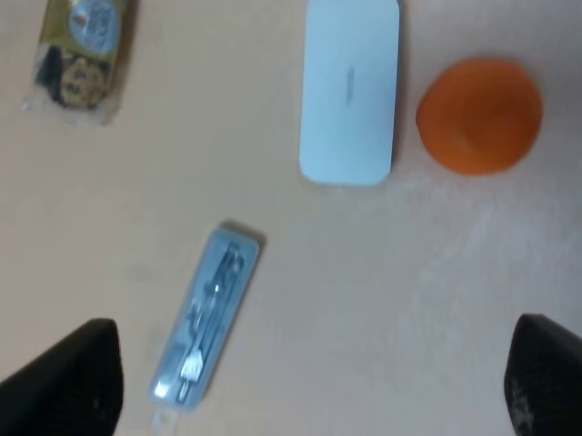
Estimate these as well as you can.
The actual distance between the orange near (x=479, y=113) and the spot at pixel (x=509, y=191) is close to 60 millimetres.
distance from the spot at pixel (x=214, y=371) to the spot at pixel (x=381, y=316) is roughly 111 millimetres
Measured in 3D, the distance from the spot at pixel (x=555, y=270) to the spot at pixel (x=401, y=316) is 97 millimetres.
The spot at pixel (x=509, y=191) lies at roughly 348 millimetres from the camera.
